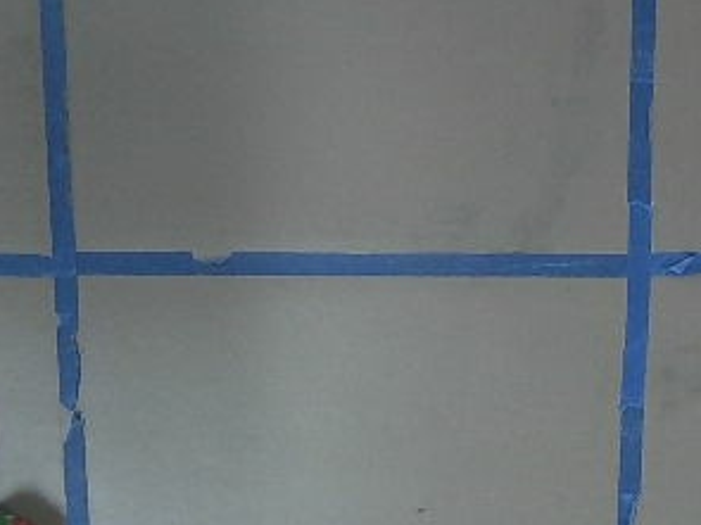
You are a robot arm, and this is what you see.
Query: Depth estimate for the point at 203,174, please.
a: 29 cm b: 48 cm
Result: b
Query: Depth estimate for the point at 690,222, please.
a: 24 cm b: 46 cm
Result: b
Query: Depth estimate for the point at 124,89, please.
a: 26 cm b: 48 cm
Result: b
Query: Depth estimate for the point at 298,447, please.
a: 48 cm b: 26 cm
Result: a
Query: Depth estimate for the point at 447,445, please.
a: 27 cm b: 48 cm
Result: b
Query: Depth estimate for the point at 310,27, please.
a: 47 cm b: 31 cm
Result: a
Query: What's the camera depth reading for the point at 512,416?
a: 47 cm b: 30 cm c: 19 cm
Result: a
